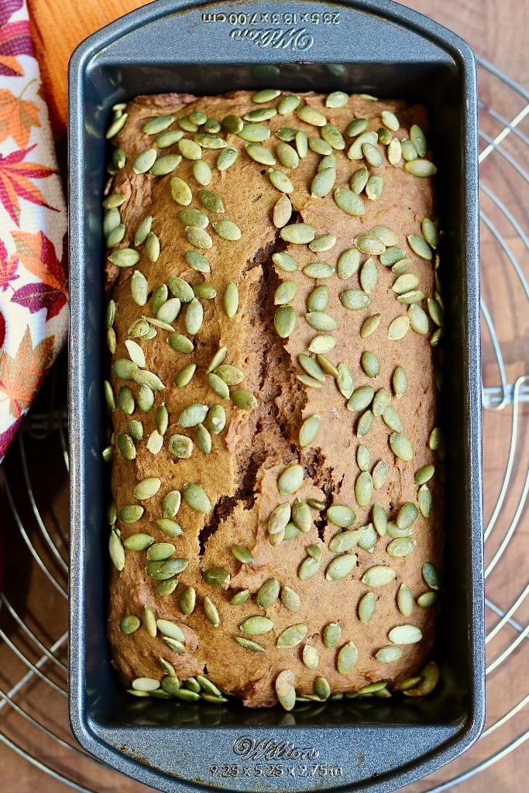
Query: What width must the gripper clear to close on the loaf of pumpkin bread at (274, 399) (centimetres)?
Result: Close to 11.4 cm.
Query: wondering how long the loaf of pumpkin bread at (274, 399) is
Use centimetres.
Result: I'd put the loaf of pumpkin bread at (274, 399) at 21.3 cm.
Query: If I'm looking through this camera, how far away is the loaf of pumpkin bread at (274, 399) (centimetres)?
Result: Approximately 39.4 cm.
